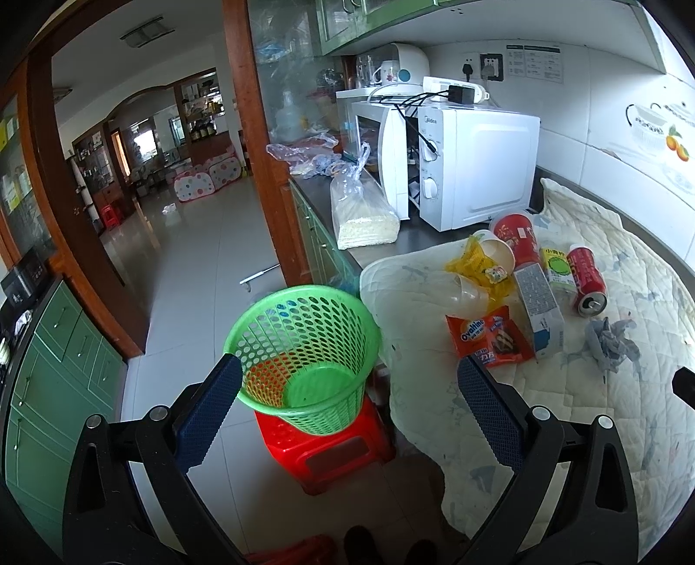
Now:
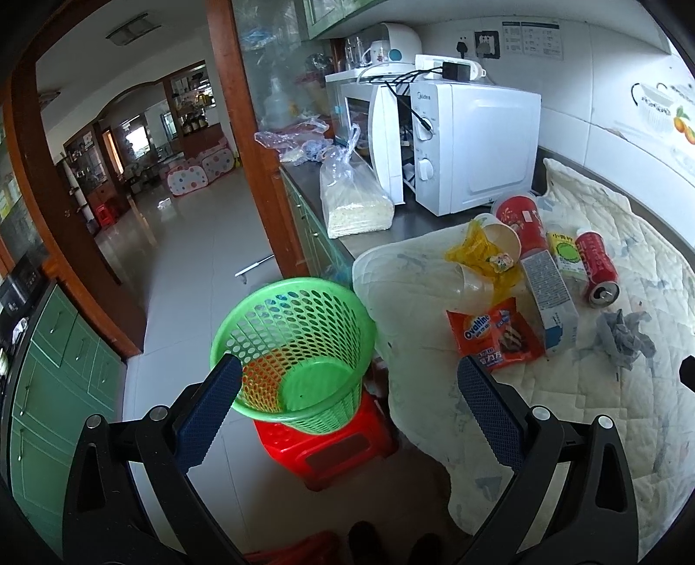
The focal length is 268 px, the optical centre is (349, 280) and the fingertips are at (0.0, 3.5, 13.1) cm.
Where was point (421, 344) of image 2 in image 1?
[422, 346]
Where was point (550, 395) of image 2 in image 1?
[539, 394]
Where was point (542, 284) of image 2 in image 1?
[532, 294]
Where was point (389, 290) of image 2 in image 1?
[394, 298]
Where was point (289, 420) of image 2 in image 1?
[294, 415]
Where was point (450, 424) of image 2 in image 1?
[447, 421]
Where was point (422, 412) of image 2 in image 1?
[421, 412]
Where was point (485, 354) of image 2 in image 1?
[479, 353]
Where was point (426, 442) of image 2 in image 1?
[424, 441]
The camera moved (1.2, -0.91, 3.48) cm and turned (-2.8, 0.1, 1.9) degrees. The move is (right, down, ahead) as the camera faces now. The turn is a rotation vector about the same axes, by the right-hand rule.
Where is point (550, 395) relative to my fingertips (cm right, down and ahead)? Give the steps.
Match in image 1: (539, 394)
Lens distortion: too large to triangulate
Depth by eye: about 20.5 cm
Right of the camera: about 21.3 cm
Down from the camera: about 12.2 cm
Offset = (right, down, depth) - fingertips = (21.3, 12.2, 20.5) - (0.0, 3.5, 13.1) = (21.3, 8.7, 7.4) cm
Would closing now pinch that exact spot? no
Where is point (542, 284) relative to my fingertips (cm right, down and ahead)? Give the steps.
Match in image 1: (532, 294)
Lens distortion: too large to triangulate
Depth by eye: about 24.0 cm
Right of the camera: about 21.2 cm
Down from the camera: about 0.4 cm
Offset = (right, down, depth) - fingertips = (21.2, 0.4, 24.0) - (0.0, 3.5, 13.1) = (21.2, -3.1, 10.9) cm
Would closing now pinch that exact spot? no
